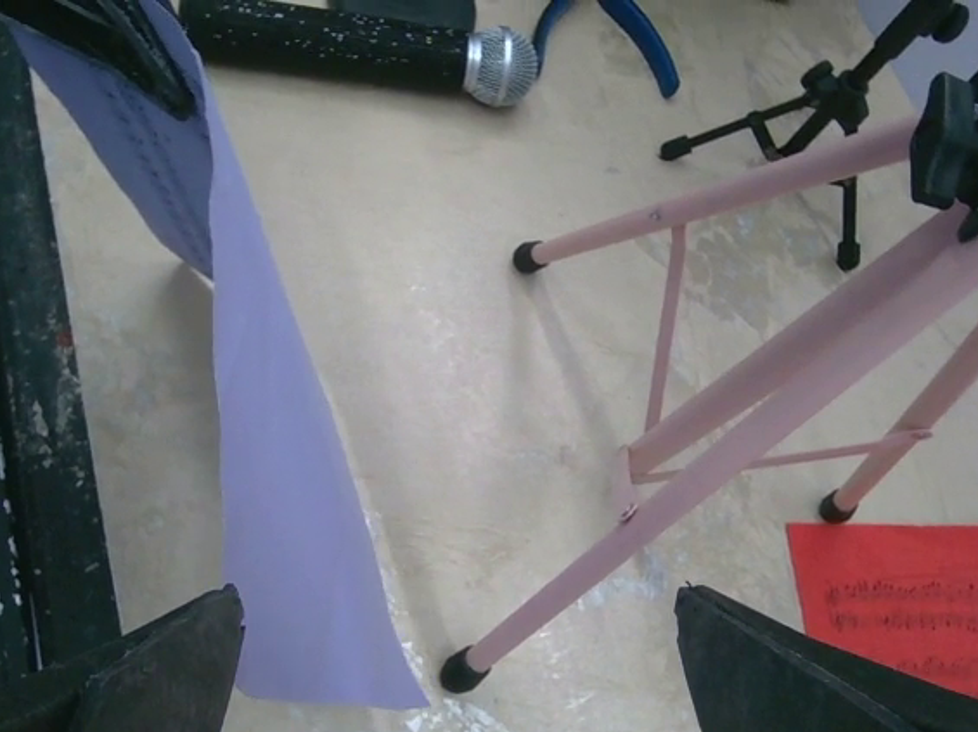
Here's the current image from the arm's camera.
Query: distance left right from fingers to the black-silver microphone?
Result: 82mm left.
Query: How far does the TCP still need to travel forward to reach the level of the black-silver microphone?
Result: Approximately 440mm.
